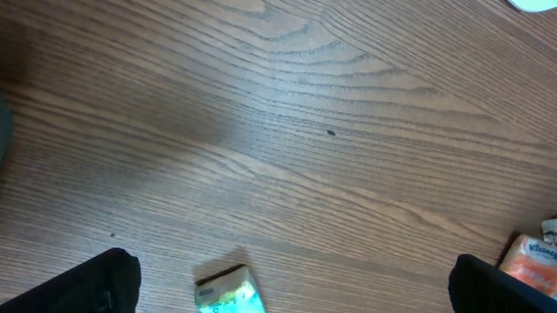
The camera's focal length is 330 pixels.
Q: What is the distance between the camera and the spot at pixel (249, 312)?
[a] 0.288 meters
[b] 0.174 meters
A: a
Q: what is distance of the spot at pixel (434, 244) to the camera
[a] 0.175 meters
[b] 0.366 meters
[c] 0.763 meters
[d] 1.594 meters
A: b
Q: Along the viewing direction, how far away is the spot at pixel (336, 79)?
[a] 0.537 meters
[b] 0.157 meters
[c] 0.290 meters
A: c
Q: Distance of the spot at pixel (374, 177) from the lens?
[a] 0.615 meters
[b] 0.171 meters
[c] 0.324 meters
[d] 1.167 meters
A: c
